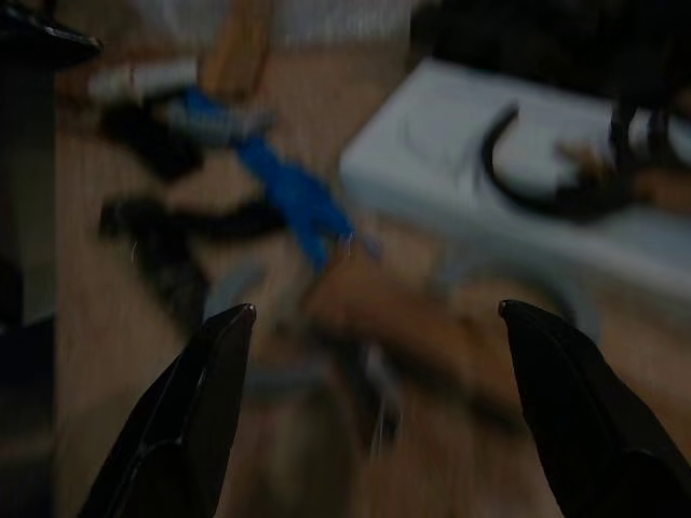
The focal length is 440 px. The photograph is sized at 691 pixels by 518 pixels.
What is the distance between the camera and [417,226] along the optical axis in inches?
8.30

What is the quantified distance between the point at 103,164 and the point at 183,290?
115 millimetres

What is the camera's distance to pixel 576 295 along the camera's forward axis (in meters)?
0.174

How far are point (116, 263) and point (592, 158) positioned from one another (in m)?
0.226

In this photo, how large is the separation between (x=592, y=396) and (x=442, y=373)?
0.269ft

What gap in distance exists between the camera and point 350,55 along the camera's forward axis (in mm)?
320

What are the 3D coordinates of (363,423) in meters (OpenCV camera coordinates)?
(0.006, 0.059, 0.150)

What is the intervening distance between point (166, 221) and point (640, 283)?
0.673 feet

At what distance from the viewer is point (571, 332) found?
0.286 ft

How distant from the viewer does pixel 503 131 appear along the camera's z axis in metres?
0.217

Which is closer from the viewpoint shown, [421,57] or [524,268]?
[524,268]

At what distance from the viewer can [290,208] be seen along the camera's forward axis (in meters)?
0.213

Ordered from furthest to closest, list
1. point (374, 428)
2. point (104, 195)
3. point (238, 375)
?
point (104, 195), point (374, 428), point (238, 375)

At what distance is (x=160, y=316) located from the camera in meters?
0.185

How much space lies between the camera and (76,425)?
6.24 inches

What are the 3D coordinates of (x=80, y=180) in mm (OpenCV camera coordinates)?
(-149, -41, 246)

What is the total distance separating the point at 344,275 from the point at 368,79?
18.4 cm

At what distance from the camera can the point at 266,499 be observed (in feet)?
0.453

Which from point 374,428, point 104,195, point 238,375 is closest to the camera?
point 238,375

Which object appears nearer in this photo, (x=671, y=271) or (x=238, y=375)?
(x=238, y=375)

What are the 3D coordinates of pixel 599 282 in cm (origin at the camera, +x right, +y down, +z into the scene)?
(10.2, 1.2, 17.5)

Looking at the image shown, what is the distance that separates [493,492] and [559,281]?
8.7 cm

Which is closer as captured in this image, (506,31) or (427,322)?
(427,322)
